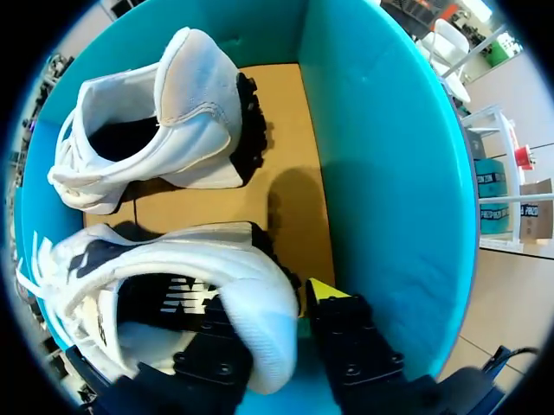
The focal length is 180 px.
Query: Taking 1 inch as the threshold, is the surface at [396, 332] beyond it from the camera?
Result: Yes.
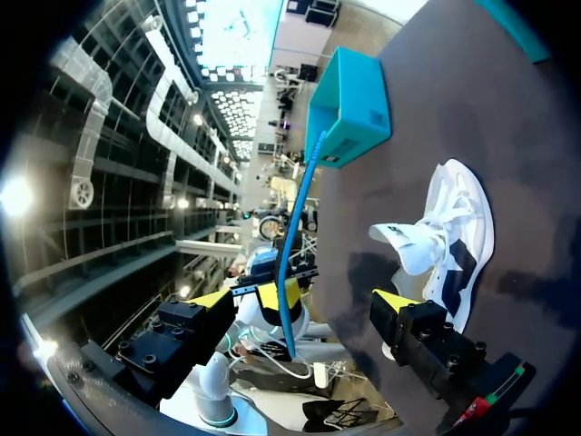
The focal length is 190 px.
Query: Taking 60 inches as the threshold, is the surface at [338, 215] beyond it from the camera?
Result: No.
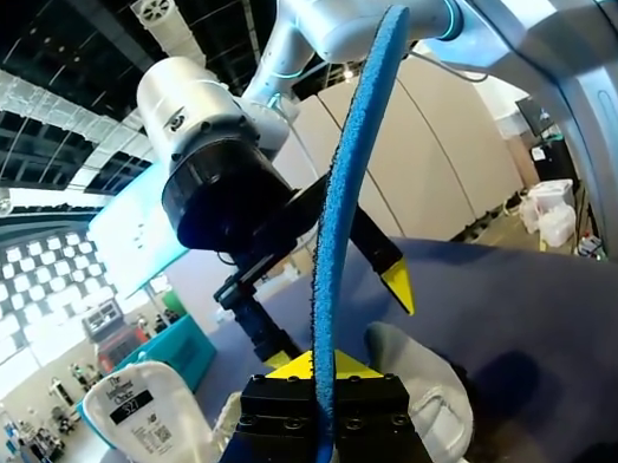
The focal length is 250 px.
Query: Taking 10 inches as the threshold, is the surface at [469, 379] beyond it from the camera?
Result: No.
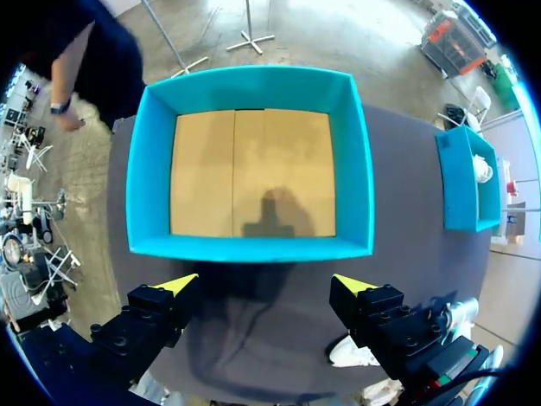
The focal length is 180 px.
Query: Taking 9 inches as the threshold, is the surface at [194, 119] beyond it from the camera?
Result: Yes.
